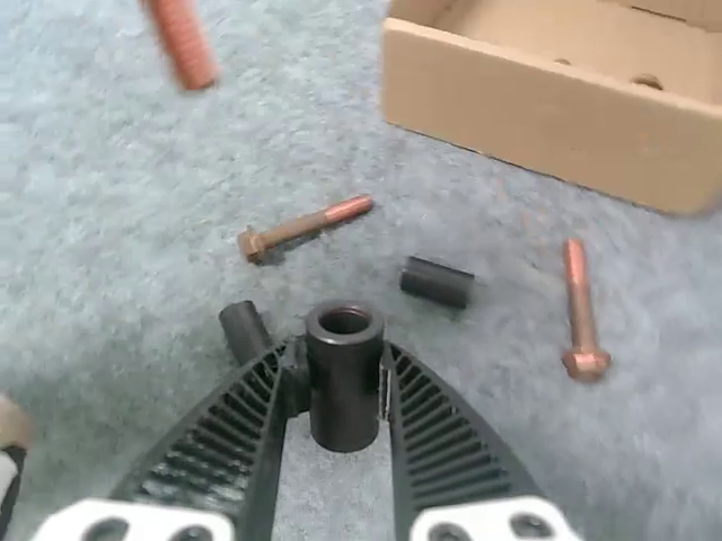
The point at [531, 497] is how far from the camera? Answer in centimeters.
That's 7.7 centimeters.

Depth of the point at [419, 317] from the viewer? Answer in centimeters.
Maybe 25.2 centimeters.

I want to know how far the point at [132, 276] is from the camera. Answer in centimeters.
I'd estimate 26.1 centimeters.

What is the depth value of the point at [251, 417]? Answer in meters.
Depth: 0.099 meters.

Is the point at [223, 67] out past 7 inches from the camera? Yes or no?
Yes

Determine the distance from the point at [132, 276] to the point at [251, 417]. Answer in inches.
~7.5 inches

